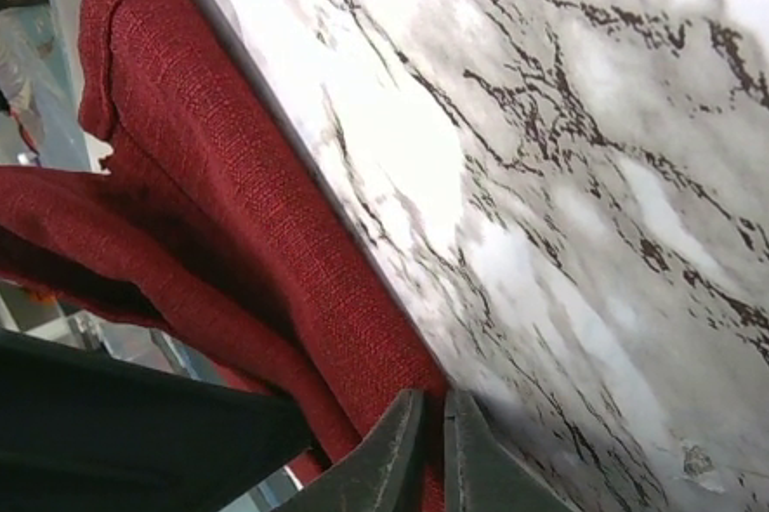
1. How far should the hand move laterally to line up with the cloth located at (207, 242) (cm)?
left: 6.3 centimetres
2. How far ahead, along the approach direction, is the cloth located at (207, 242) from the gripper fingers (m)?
around 0.053 metres
